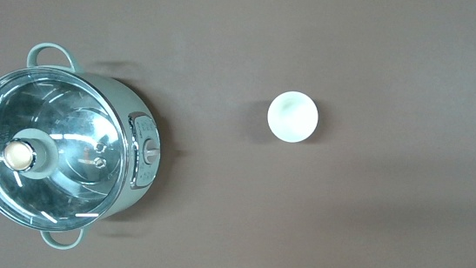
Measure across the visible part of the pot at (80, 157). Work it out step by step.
Physical span: about 26.1 cm
Opposite edges: (14, 220), (111, 79)
Span in the image = sqrt((111 - 14)^2 + (220 - 79)^2) = 171 px
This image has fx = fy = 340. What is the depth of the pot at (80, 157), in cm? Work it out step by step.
Depth = focal length * physical span / span in the image = 340 * 26.1 / 171 = 51.9 cm
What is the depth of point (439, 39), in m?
0.570
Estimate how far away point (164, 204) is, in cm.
63.5
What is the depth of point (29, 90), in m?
0.502
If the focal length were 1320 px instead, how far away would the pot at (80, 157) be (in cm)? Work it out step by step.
Depth = focal length * physical span / span in the image = 1320 * 26.1 / 171 = 201.5 cm
